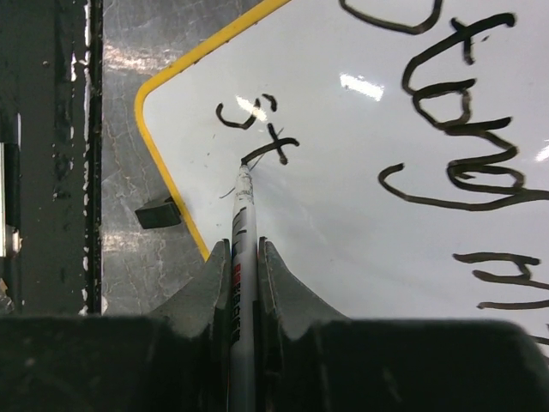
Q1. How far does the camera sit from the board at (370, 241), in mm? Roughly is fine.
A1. 175

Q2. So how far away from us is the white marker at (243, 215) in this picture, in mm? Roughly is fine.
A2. 156

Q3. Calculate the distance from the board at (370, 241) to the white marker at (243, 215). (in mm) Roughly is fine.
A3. 62

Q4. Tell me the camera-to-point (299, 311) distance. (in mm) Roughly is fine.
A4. 80

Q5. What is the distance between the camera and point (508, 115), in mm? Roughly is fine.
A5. 134

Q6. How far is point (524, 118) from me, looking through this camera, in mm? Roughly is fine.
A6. 133

